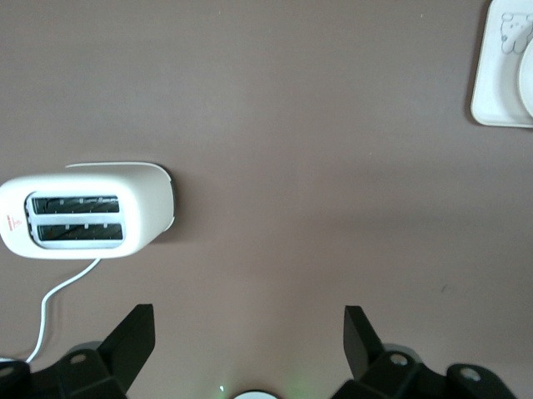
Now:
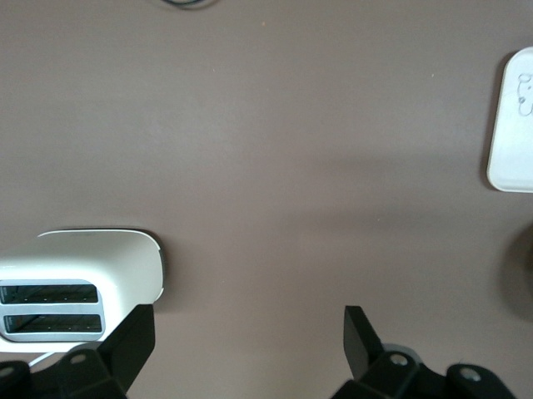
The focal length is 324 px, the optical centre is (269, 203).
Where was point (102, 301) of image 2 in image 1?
[123, 212]
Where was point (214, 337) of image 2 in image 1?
[221, 266]
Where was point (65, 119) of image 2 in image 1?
[83, 60]
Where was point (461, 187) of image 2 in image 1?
[447, 123]
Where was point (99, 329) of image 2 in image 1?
[120, 237]
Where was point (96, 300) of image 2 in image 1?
[118, 210]
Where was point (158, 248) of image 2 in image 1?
[170, 179]
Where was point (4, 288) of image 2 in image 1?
[37, 201]
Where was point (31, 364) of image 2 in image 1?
[55, 290]
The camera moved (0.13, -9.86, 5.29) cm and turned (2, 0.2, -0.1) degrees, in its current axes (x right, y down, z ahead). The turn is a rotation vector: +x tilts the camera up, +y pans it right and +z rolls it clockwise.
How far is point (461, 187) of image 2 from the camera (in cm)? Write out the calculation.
In image 1: (447, 123)
Lens distortion: small
Corrected for the turn = (447, 123) rotated by (-2, -0.2, 0.1) degrees = (444, 135)
Shift in y = 135 - 187 = -52 px
Pixels from centre = 135 - 203 = -68 px
Depth = (focal length * move down - pixels from centre * move ahead) / shift = (324 * (-9.86) - (-68) * 5.29) / (-52) = (-3194.64 - (-359.72)) / (-52) = -2834.92 / (-52) = 54.5 cm
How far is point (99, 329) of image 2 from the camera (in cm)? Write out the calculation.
In image 1: (120, 237)
Lens distortion: small
Corrected for the turn = (120, 237) rotated by (-2, -0.2, 0.1) degrees = (118, 248)
Shift in y = 248 - 329 = -81 px
Pixels from centre = 248 - 203 = 45 px
Depth = (focal length * move down - pixels from centre * move ahead) / shift = (324 * (-9.86) - 45 * 5.29) / (-81) = (-3194.64 - 238.05) / (-81) = -3432.69 / (-81) = 42.4 cm
